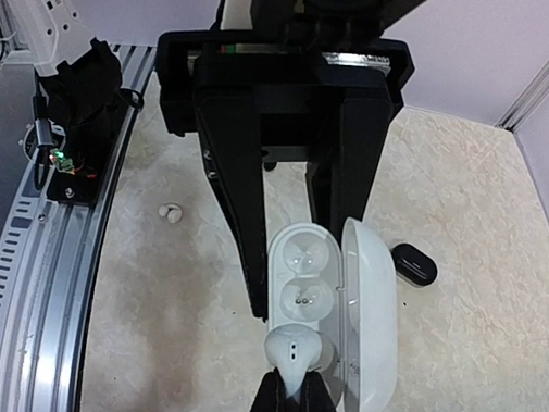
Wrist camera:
the spot at (454, 114) distance from lens (cm): 69.3
the spot at (360, 155) distance from lens (cm): 12.3
lens-to-spot at (246, 206) distance (cm): 12.2
